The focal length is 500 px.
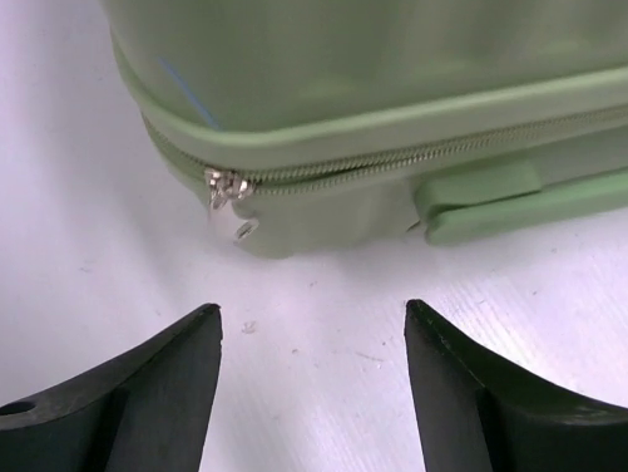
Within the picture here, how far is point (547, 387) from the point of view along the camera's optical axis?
8.1cm

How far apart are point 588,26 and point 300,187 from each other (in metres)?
0.087

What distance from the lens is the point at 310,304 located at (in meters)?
0.259

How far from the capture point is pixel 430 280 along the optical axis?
0.864ft

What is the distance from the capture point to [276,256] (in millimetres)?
255

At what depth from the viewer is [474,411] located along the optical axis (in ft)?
0.249

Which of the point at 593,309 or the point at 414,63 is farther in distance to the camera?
the point at 593,309

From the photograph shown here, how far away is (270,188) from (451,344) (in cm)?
7.4

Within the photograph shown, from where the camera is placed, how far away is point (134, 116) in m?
0.295

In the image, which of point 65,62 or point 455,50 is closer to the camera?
point 455,50

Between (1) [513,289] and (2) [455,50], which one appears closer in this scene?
(2) [455,50]

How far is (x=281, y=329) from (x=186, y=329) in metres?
0.140

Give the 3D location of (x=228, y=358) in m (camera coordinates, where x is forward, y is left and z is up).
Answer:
(0.250, 0.043, -0.062)

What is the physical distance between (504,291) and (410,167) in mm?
136

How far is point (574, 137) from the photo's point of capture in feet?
0.574

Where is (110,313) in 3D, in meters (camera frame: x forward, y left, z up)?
(0.258, 0.105, -0.040)

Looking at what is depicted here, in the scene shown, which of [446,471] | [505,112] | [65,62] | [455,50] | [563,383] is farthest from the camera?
[65,62]

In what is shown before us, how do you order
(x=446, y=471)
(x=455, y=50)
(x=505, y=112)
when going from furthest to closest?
1. (x=505, y=112)
2. (x=455, y=50)
3. (x=446, y=471)

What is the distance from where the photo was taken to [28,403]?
7.9 centimetres

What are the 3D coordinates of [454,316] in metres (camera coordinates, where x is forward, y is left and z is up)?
(0.257, -0.074, -0.043)

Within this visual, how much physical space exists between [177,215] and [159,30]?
181mm

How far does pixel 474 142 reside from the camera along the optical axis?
15.4 cm

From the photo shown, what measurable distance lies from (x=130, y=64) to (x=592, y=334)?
0.821 ft
